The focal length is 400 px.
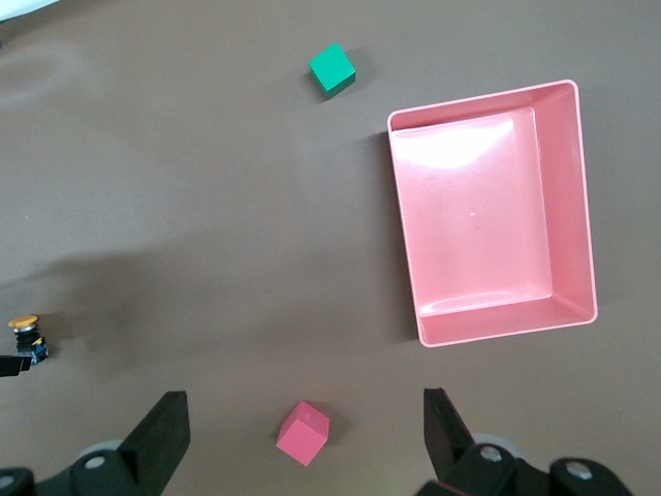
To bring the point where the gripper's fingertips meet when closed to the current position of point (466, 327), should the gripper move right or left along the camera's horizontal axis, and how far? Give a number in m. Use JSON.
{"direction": "right", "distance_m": 0.207}

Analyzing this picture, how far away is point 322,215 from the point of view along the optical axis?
63.0cm

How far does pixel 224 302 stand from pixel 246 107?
0.310 meters

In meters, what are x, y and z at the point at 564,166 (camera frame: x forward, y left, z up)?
(0.547, -0.319, 0.114)

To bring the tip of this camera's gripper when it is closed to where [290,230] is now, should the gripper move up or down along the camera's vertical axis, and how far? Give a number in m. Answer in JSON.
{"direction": "up", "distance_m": 0.089}

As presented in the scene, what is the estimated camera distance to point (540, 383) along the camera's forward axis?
0.652 metres

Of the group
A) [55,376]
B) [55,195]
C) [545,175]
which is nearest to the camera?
[545,175]

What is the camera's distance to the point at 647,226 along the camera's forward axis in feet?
1.991

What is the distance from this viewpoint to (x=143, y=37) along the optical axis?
60.0 cm

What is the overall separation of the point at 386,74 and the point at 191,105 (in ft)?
0.988

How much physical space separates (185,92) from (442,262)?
47.8 centimetres

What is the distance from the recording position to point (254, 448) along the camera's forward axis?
27.36 inches

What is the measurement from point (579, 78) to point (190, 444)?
2.831ft

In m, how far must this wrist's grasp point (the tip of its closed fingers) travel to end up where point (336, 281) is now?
0.480

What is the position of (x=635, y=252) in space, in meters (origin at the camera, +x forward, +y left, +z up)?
(0.614, -0.470, -0.005)

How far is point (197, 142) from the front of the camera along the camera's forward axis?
0.621 meters

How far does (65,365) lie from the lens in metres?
0.687

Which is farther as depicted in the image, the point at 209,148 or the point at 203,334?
the point at 203,334

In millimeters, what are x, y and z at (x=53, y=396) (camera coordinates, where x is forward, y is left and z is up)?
(698, 493, -259)

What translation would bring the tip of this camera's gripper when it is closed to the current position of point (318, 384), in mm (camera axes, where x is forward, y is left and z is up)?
(506, 13, -167)

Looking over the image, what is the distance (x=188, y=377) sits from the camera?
0.681 meters

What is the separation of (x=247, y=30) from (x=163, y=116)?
7.17 inches

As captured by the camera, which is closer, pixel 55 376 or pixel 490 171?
pixel 490 171

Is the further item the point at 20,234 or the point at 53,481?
the point at 20,234

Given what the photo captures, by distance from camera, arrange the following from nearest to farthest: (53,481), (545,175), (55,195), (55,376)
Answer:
(53,481) < (545,175) < (55,195) < (55,376)

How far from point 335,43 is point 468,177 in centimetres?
28.1

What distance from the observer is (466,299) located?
63.8 cm
